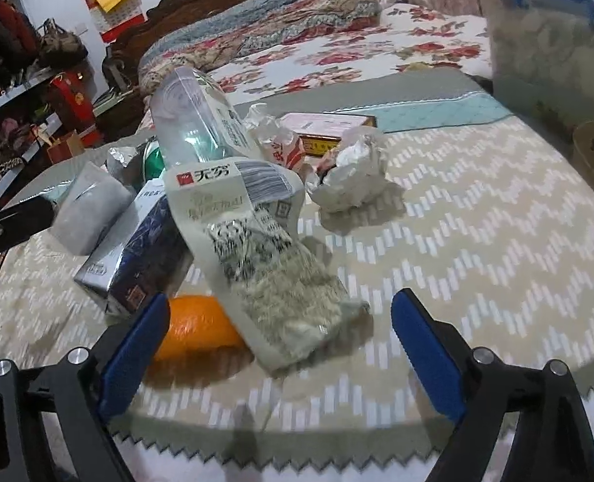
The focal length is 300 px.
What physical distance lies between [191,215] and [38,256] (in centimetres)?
31.6

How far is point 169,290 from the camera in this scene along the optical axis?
0.693 ft

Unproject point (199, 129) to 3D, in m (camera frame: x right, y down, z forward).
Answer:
(-0.066, -0.075, 0.188)

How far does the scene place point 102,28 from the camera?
1.48 m

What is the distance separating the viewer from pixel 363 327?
0.16 metres

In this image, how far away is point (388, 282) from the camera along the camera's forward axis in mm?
179

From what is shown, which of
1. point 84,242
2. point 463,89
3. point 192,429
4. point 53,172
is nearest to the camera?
point 192,429

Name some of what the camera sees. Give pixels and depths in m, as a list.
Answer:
- carton (139,254): 0.185 m
- flat box (330,132): 0.281 m
- pale snack bag (261,254): 0.150 m
- bottle (193,122): 0.192 m

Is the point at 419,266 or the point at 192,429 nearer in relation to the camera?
the point at 192,429

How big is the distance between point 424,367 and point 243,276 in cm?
9.4

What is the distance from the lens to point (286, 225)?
7.08 inches

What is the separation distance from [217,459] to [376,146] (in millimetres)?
214

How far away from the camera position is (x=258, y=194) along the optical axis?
16.6 cm

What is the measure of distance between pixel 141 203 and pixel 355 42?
110.2 centimetres

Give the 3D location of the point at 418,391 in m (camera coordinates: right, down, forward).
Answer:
(0.061, 0.077, 0.130)

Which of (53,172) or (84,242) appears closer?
(84,242)

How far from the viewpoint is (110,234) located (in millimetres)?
194

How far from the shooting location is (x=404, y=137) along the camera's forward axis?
29.3 centimetres
